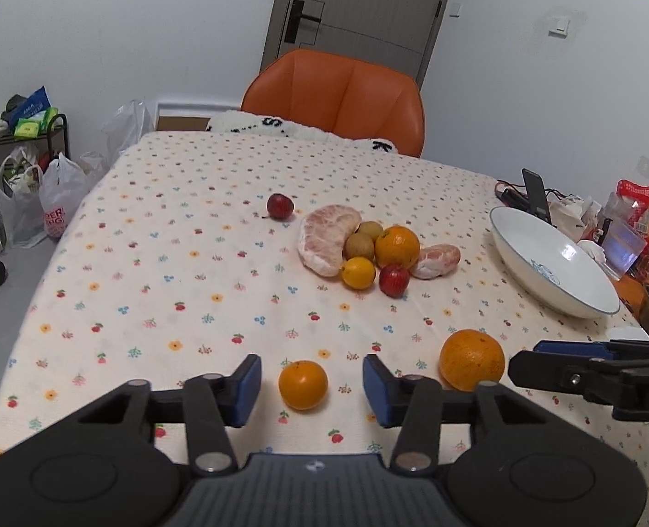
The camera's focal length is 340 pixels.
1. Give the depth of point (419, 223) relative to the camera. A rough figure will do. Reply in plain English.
Roughly 38 cm from the viewpoint.
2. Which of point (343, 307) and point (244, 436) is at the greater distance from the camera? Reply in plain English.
Point (343, 307), by depth.
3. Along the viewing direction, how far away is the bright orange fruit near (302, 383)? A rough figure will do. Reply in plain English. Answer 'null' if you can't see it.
That's 16 cm.
